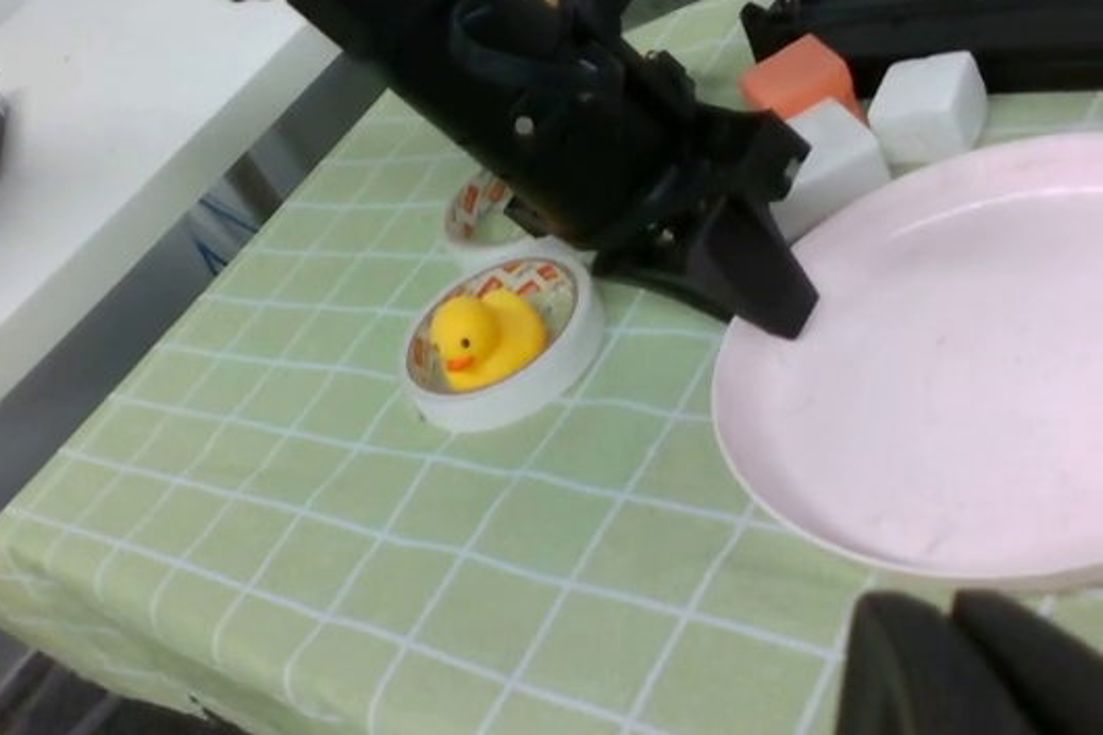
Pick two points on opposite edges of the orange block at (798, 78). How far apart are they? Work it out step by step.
Actual size ≈ 4.3 cm
Edge pixels: (741, 78), (852, 78)
Size in the image = 852 − 741 = 111 px
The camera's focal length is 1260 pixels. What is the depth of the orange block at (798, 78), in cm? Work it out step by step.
Distance from the camera = focal length × actual size ÷ size in the image = 1260 × 4.3 ÷ 111 = 48.8 cm
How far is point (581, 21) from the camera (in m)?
0.418
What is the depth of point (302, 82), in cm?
87.4
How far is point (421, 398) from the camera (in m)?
0.520
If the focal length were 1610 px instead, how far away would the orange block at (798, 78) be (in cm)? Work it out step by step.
Distance from the camera = focal length × actual size ÷ size in the image = 1610 × 4.3 ÷ 111 = 62.4 cm
